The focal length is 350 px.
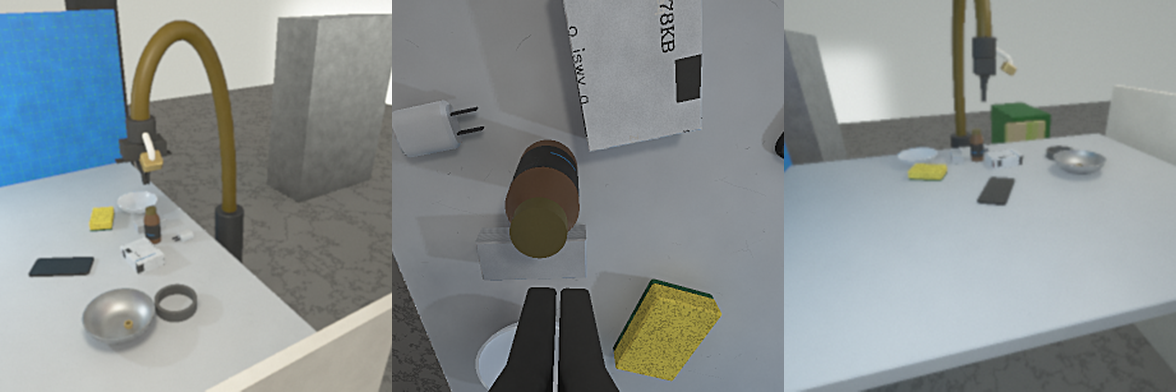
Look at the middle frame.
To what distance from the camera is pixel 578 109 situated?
256 mm

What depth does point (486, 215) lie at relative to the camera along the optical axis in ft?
0.93

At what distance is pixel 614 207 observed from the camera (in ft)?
0.94

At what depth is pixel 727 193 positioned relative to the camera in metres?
0.29

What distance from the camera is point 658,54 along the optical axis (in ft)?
0.71

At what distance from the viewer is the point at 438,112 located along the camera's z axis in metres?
0.23

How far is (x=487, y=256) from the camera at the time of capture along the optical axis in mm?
269

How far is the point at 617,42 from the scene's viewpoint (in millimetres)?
212

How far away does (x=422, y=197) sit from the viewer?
0.28 meters
